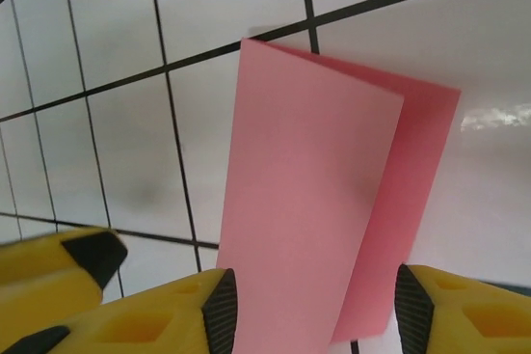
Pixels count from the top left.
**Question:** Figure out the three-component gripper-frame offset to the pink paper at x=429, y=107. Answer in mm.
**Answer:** Right 38 millimeters, up 27 millimeters, forward 51 millimeters.

